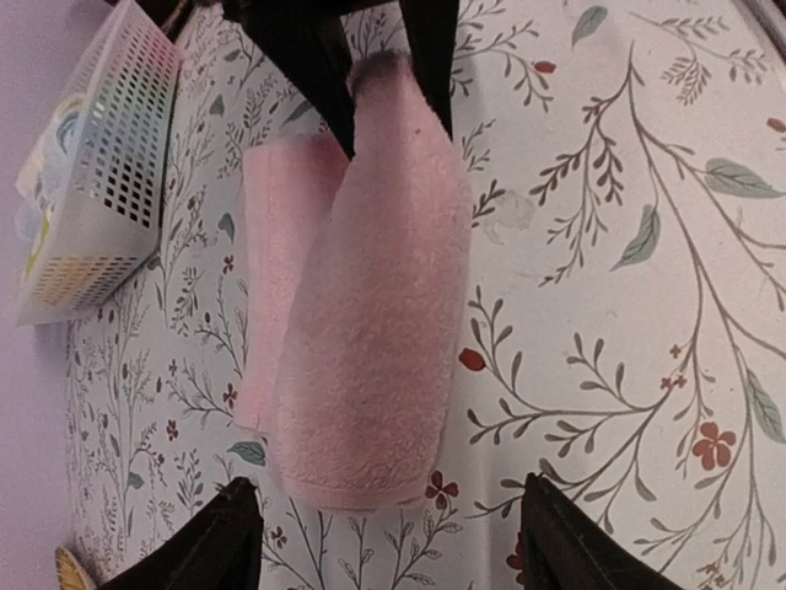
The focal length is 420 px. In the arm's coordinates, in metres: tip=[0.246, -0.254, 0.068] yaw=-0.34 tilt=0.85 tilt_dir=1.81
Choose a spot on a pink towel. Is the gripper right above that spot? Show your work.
Pink towel: at (356, 408)
Going straight down, the gripper lands at: (482, 459)
Offset right in the image ≈ -0.017 m
Offset up in the image ≈ 0.023 m
Image right, in the arm's axes = (cos(yaw), sin(yaw)) = (cos(-0.34), sin(-0.34)) = (0.943, -0.333)
Image up, in the arm's axes = (-sin(yaw), cos(yaw)) = (0.333, 0.943)
Move = offset right × image right + offset up × image up = -0.017 × (0.943, -0.333) + 0.023 × (0.333, 0.943) = (-0.008, 0.027) m
New position = tip + move = (0.246, -0.254) + (-0.008, 0.027) = (0.238, -0.227) m
Length of the move = √((-0.008)² + 0.027²) = 0.028 m
Lined up (within 0.02 m)? 0.028 ≥ 0.02, so no
